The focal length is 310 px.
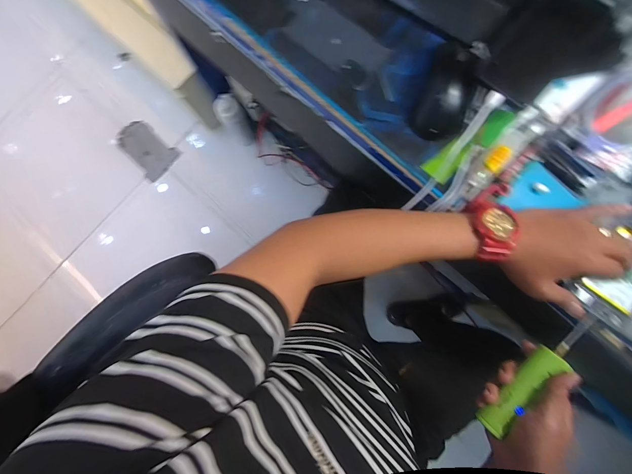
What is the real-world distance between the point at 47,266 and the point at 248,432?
2.082 m

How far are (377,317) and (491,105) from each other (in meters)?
1.087

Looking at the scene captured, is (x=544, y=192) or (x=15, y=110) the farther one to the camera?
(x=15, y=110)

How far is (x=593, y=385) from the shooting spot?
0.590m

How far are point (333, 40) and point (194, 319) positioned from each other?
0.413m

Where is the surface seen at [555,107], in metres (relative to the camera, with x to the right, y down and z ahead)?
(0.292, -0.158, 0.379)

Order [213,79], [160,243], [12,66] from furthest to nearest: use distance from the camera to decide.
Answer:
[12,66] > [160,243] > [213,79]

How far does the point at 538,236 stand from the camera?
356 mm

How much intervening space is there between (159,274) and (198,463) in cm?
40.2

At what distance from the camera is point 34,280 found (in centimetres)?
164.2

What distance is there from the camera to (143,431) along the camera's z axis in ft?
0.496

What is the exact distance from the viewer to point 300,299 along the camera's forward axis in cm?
31.6

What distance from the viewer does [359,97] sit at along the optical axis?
42.2cm

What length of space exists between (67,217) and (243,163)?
1.290 metres

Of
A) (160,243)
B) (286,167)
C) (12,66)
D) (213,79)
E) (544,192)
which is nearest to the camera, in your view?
(544,192)

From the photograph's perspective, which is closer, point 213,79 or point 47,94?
point 213,79

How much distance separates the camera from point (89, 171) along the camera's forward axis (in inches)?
71.71

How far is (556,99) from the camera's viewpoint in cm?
37.7

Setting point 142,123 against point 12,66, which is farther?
point 12,66

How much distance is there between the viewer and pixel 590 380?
0.585m

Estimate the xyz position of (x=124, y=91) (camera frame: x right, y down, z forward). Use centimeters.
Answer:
(-104.2, -79.2, 168.1)

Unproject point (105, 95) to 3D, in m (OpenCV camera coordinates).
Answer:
(-1.128, -0.757, 1.658)

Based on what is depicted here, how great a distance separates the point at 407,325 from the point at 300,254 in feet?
2.854
